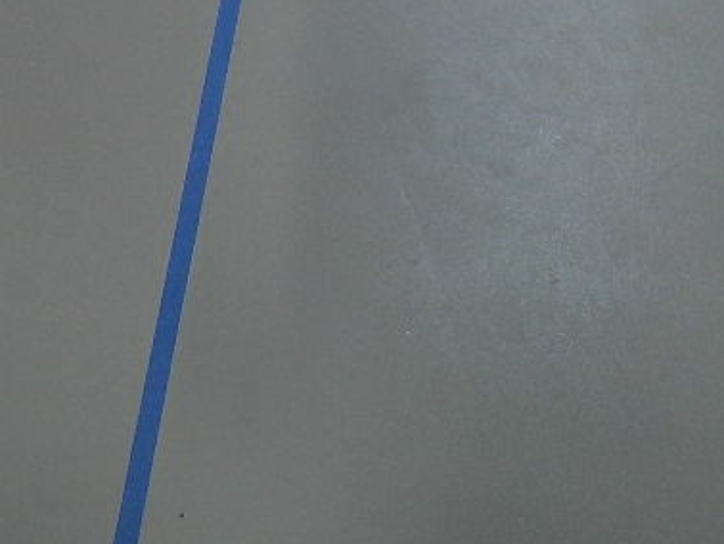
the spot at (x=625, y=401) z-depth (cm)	34
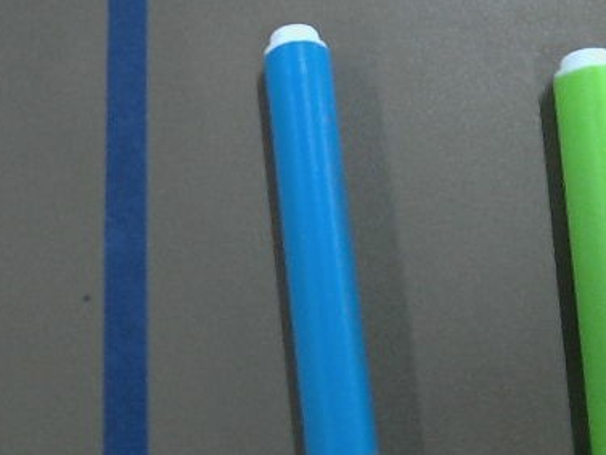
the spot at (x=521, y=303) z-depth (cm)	17
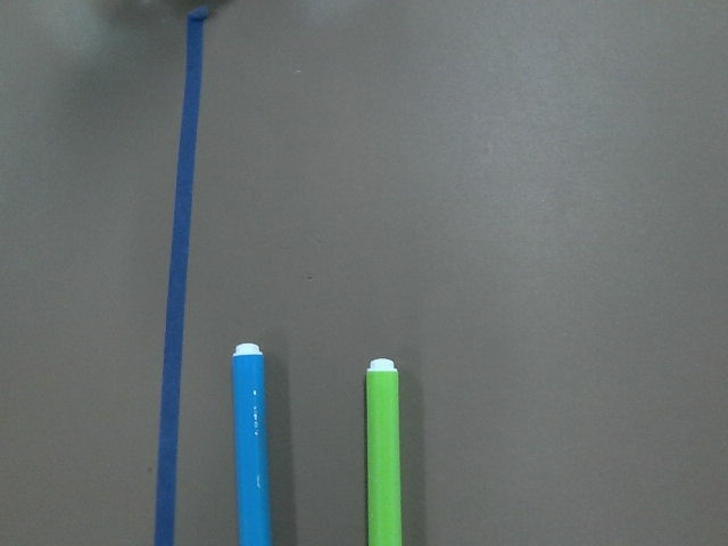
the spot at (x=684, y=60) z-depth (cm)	29
